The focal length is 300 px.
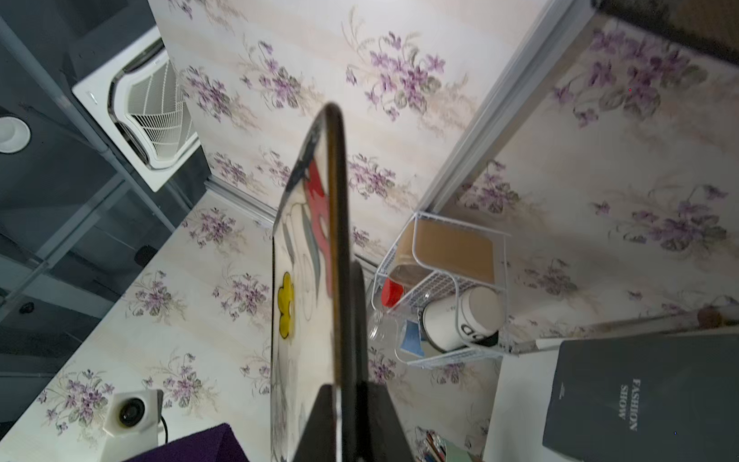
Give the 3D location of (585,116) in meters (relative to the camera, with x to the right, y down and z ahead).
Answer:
(0.237, -0.119, 0.354)

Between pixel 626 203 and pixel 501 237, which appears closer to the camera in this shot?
pixel 626 203

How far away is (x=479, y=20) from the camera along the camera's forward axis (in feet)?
1.060

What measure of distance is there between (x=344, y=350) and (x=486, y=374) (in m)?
0.895

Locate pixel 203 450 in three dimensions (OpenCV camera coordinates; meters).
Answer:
(-0.102, 0.125, 0.180)

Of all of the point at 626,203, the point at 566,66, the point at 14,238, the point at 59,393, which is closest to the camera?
the point at 566,66

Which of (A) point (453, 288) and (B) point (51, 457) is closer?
(A) point (453, 288)

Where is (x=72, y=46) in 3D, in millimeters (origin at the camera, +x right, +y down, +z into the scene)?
(-1630, -938, 1528)

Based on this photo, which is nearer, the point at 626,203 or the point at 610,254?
the point at 626,203

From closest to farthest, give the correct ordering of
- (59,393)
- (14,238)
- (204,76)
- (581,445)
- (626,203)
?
(626,203) < (581,445) < (204,76) < (59,393) < (14,238)

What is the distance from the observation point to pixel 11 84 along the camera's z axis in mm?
1676

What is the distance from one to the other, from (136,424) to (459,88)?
46.8cm

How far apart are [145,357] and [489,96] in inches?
33.53

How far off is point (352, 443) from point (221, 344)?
789mm

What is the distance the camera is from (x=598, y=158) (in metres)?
0.382

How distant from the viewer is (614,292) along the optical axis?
53.2 cm

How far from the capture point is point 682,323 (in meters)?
0.489

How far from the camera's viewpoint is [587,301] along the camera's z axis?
0.580m

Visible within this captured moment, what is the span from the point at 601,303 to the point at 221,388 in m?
0.801

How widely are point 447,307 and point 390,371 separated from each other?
39.9cm

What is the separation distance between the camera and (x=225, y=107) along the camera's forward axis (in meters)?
0.601

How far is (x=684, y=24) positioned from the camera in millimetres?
184

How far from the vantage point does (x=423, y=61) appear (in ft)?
1.243
